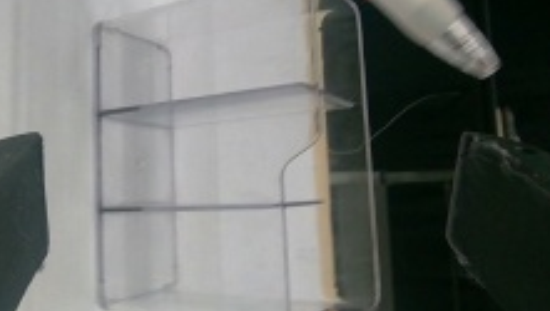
Which is nearer to the camera, would you say: the point at (503, 195) or the point at (88, 115)?
The point at (503, 195).
What depth does the camera see the point at (262, 153) at? (Unit: cm)
Approximately 18.9 centimetres.
I'd like the distance from the camera to the point at (195, 197). (Unit: cm)
Approximately 19.9 centimetres.
How far away from the viewer does the point at (200, 26) sit? (Unit: cm)
Approximately 20.4 centimetres.
Where along the depth axis is the point at (105, 267), counting from the camera? (Unit: cm)
Approximately 21.7 centimetres.
distance from camera to the point at (158, 98)? (Unit: cm)
Approximately 21.1 centimetres.
I need the actual distance from the point at (262, 153) to the point at (195, 197), not the on-screen one. (Unit: cm)
Approximately 3.2 centimetres.
Any idea how far the point at (158, 98) is from the point at (88, 115)? (Unit: cm)
Approximately 3.6 centimetres.
